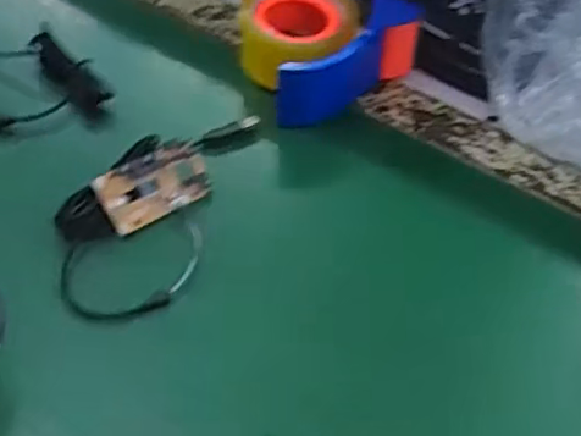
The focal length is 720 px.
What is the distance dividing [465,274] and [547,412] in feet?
0.37

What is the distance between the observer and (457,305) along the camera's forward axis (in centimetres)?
52.1

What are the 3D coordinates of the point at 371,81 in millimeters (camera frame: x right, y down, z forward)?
(71, -119, 630)

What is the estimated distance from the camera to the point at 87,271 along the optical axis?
0.50m

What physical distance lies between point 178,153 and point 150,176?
1.07 inches

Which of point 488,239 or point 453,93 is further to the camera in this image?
point 453,93

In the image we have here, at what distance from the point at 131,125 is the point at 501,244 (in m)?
0.32

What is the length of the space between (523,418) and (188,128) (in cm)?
35.3

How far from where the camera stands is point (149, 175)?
0.54 meters

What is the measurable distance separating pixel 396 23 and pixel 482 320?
25.9cm

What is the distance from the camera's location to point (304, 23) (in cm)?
66.9

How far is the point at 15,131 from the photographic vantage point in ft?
1.94

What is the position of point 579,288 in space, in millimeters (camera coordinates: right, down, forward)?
(208, 51, 507)

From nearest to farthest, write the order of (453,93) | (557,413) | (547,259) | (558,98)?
(557,413) → (547,259) → (558,98) → (453,93)

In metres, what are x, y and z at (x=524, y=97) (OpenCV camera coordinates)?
(0.198, -0.102, 0.602)

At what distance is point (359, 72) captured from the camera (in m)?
0.61

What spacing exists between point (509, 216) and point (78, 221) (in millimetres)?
318

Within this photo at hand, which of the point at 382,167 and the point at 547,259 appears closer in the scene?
the point at 547,259

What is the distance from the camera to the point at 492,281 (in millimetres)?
524

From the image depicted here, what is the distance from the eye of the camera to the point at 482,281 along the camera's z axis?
1.721ft

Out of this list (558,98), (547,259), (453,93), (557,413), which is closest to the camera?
(557,413)

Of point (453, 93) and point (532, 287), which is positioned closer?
point (532, 287)

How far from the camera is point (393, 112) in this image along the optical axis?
61.7 cm
